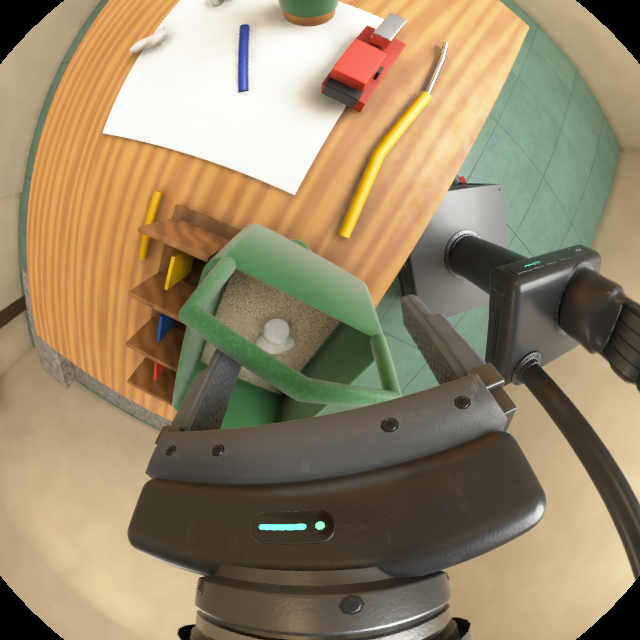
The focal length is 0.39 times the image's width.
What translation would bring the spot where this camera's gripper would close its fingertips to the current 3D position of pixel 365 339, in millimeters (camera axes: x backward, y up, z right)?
(-141, -16, 58)

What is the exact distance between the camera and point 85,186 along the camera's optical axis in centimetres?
26.9

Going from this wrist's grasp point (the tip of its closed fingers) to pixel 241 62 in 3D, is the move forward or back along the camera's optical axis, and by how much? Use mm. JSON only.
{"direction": "forward", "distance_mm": 46}

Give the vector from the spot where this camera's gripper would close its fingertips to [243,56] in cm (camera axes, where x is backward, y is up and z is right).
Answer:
(-4.0, 38.6, -10.7)

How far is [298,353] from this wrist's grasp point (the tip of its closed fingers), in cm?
26.5

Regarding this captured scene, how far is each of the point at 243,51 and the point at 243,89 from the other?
0.243 ft

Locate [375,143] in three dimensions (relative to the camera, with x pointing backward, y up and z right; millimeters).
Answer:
(-286, 254, 80)

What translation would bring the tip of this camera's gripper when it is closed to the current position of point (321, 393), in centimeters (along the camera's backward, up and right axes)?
(1.3, -3.5, 0.3)

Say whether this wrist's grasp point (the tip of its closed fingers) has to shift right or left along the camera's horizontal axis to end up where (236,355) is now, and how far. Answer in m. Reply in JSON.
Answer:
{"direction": "left", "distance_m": 0.045}

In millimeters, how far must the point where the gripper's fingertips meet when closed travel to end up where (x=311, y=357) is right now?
278

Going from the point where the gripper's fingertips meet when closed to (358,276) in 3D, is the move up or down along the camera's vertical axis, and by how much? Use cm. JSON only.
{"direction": "up", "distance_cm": 7.7}

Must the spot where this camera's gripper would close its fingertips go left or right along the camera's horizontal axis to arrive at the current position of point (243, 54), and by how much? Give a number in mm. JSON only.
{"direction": "left", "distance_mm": 107}

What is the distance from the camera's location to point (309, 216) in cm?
33.9

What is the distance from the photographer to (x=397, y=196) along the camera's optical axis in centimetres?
32.5

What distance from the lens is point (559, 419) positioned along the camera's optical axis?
264 mm

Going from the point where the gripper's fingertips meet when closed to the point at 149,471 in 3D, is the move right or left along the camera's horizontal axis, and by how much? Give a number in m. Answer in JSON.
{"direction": "left", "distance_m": 0.054}

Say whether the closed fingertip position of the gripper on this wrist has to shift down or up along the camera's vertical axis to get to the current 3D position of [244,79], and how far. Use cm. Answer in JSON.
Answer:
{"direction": "up", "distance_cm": 34.7}

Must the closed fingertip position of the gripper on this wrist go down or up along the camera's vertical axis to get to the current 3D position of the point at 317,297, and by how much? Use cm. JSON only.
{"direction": "up", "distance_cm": 2.9}
